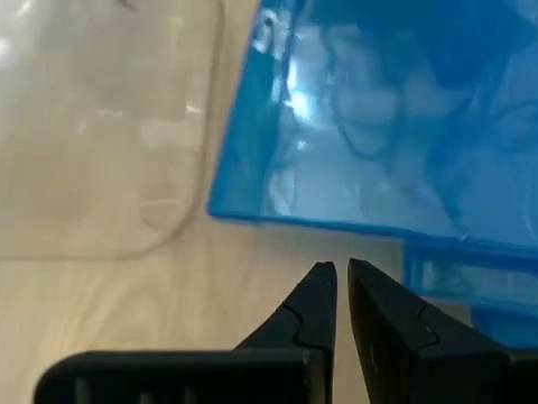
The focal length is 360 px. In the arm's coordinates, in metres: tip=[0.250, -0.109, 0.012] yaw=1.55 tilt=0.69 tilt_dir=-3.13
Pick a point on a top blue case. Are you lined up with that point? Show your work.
Top blue case: at (448, 124)
Spot straight below the gripper: (335, 278)
Offset right in the image ≈ 0.045 m
Offset up in the image ≈ 0.057 m
Image right, in the arm's axes = (cos(yaw), sin(yaw)) = (cos(1.55), sin(1.55)) = (0.021, 1.000)
Image up, in the arm's axes = (-sin(yaw), cos(yaw)) = (-1.000, 0.021)
Move = offset right × image right + offset up × image up = 0.045 × (0.021, 1.000) + 0.057 × (-1.000, 0.021) = (-0.056, 0.046) m
New position = tip + move = (0.250, -0.109) + (-0.056, 0.046) = (0.194, -0.063) m
Length of the move = √((-0.056)² + 0.046²) = 0.072 m
Lined up (within 0.02 m)? 0.072 ≥ 0.02, so no
